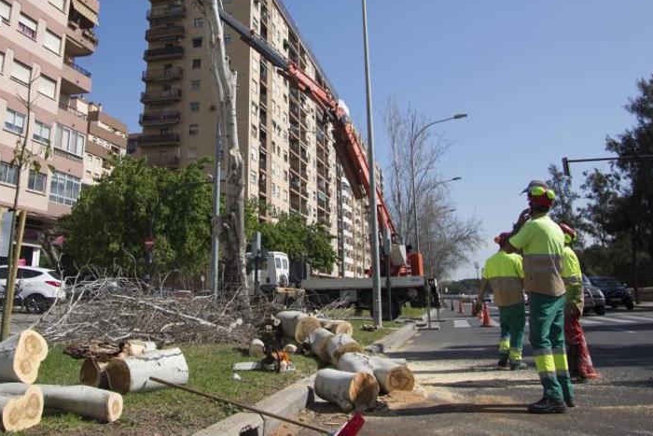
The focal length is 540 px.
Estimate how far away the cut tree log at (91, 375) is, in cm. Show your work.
Endpoints: (93, 357), (93, 386)
True size: about 27.2 cm
Size in the image = 386 - 357 = 29 px
Distance = focal length * true size / size in the image = 540 * 27.2 / 29 = 506.5 cm
